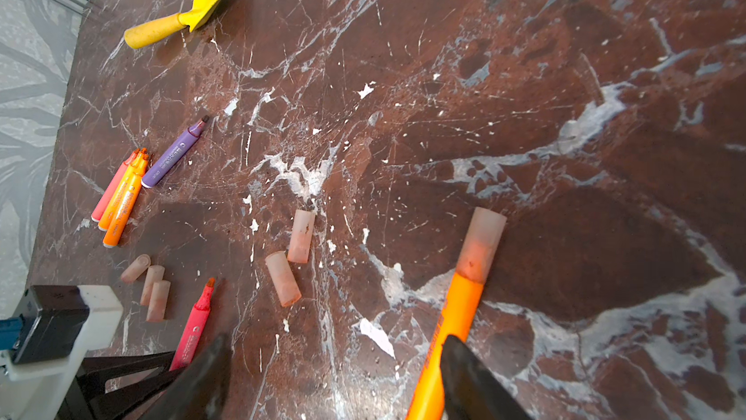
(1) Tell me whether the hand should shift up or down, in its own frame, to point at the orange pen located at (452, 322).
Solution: down
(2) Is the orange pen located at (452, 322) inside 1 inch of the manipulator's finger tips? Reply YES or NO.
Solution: NO
